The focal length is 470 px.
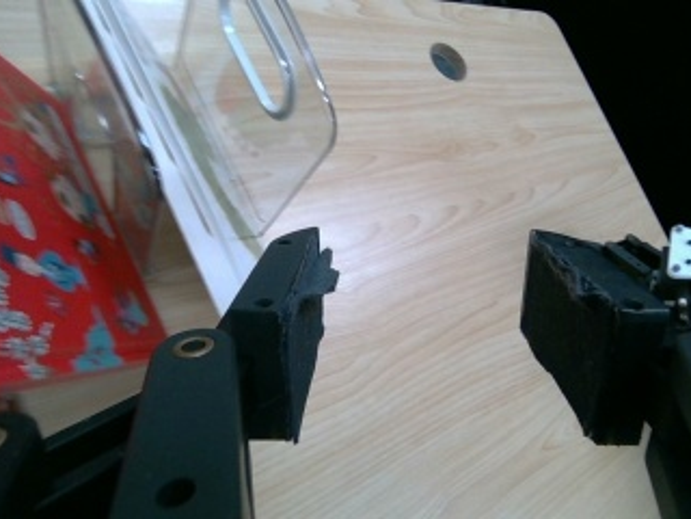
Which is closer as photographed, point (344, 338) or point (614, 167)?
point (344, 338)

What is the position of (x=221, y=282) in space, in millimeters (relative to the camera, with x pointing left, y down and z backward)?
(51, 9, -198)

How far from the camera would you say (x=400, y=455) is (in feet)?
1.082

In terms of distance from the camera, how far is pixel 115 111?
0.711 ft

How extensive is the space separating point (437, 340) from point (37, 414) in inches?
10.43

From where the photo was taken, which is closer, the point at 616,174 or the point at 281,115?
the point at 281,115

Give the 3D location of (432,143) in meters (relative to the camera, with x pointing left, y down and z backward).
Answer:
(-0.086, -0.113, -0.452)

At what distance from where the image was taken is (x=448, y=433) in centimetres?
35.2

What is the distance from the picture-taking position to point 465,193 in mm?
448

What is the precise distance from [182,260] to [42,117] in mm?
110

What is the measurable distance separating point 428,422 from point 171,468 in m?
0.323

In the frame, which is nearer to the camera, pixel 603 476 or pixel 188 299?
pixel 188 299

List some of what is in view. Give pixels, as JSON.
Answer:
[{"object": "red book", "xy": [7, 241]}, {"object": "clear plastic stand", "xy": [255, 130]}]

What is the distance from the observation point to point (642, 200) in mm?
588

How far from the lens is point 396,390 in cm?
34.6

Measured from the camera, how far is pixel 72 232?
0.778 feet

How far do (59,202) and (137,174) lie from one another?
4.9cm

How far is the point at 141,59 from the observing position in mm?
218
